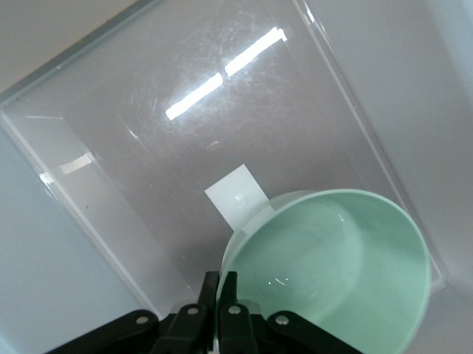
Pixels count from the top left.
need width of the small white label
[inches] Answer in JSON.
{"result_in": 1.4}
